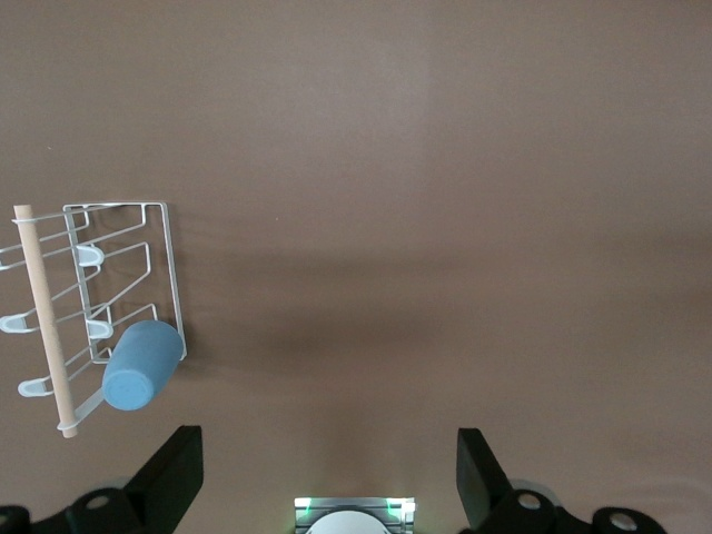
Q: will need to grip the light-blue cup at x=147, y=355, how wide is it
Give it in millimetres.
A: 72 mm
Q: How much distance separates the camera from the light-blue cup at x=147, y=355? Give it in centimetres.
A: 50.3 cm
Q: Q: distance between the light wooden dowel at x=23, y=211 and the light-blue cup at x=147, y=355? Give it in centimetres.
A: 19.6 cm
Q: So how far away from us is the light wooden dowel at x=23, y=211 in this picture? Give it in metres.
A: 0.405 m
